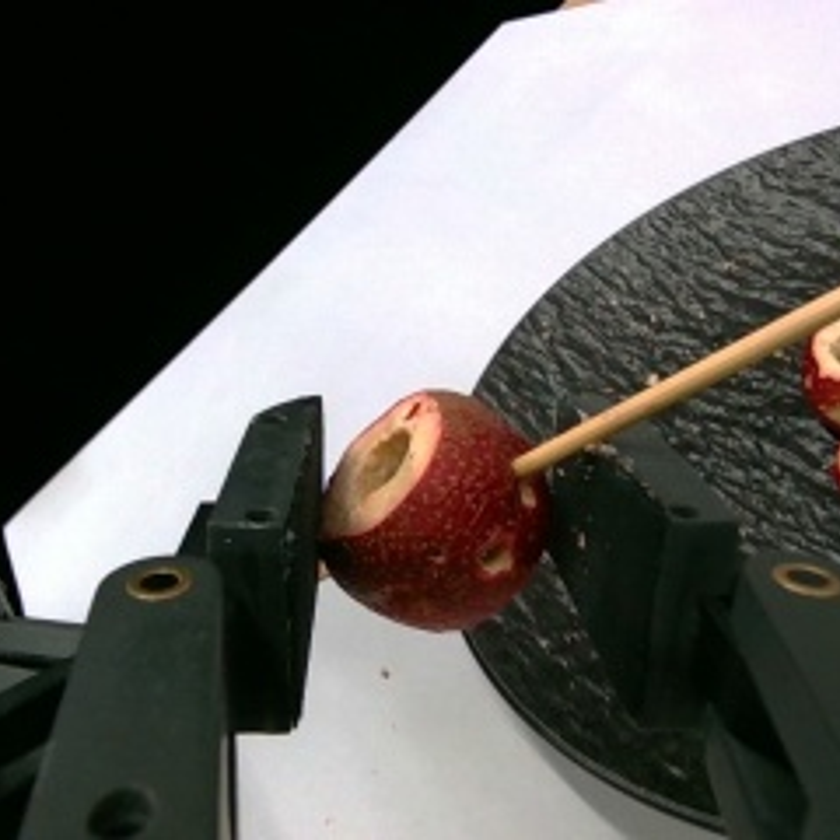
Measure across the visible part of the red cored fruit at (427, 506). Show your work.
Physical size ≈ 2.9 cm
Edge pixels: (357, 436), (513, 592)
Size in the image = √((513 - 357)² + (592 - 436)²) = 221 px
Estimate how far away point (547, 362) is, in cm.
25.5
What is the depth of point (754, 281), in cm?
22.8
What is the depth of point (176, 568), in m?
0.071
